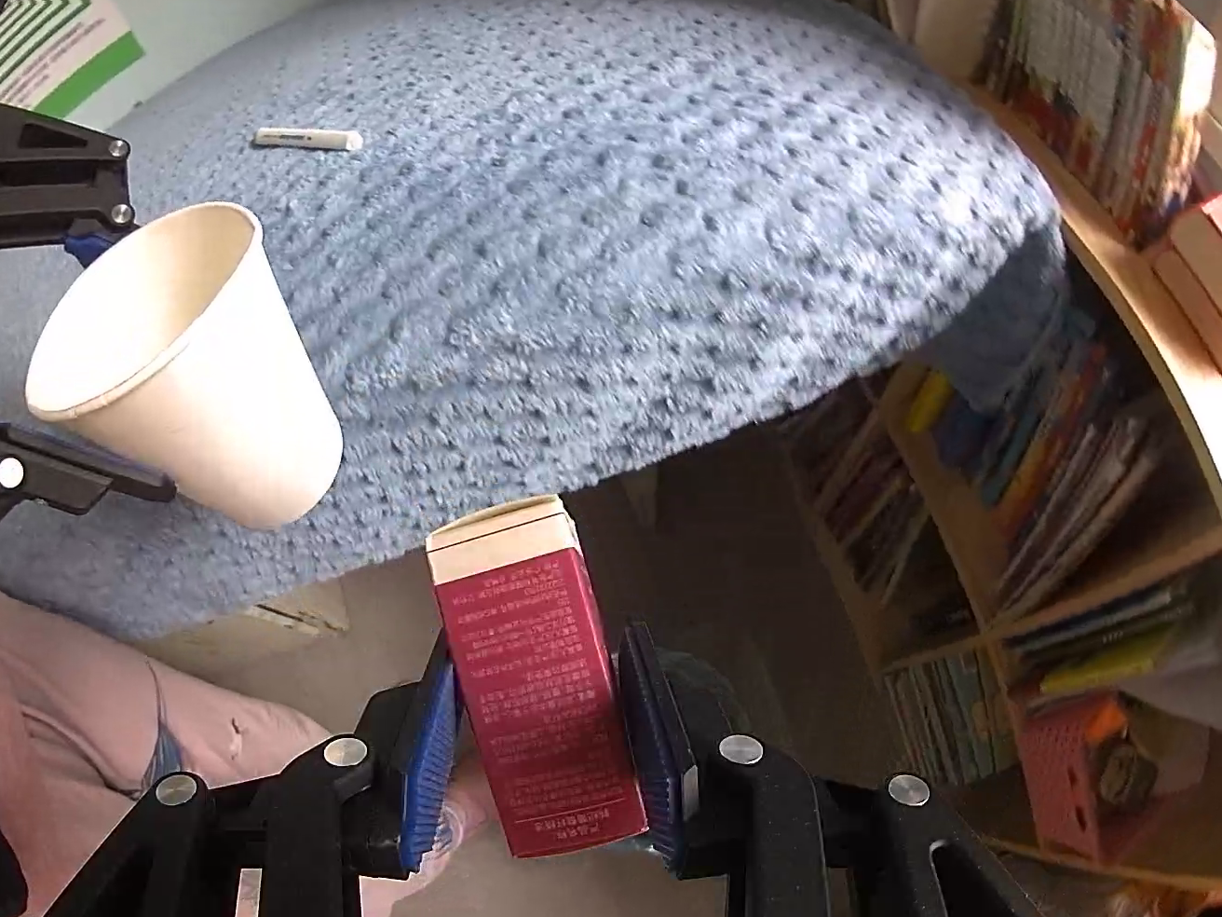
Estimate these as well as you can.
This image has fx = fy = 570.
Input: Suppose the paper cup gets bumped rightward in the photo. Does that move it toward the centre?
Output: yes
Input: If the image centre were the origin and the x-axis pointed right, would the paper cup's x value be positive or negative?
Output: negative
